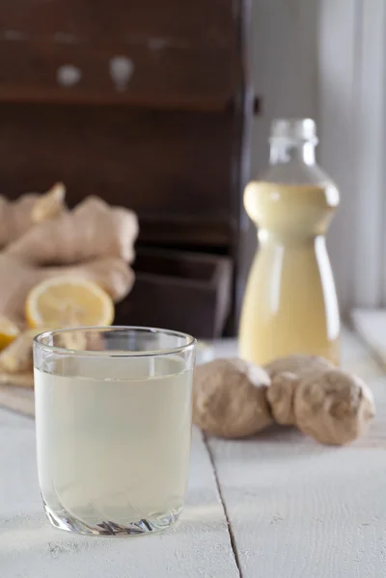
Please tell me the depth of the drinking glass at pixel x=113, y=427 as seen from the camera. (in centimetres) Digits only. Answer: 60.8
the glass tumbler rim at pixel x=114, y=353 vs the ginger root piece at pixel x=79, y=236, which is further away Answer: ginger root piece
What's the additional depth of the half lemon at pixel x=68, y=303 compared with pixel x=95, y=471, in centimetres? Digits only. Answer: 31.2
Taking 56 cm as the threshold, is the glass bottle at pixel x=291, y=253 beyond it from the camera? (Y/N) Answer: Y
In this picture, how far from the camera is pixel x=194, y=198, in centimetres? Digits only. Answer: 112.8
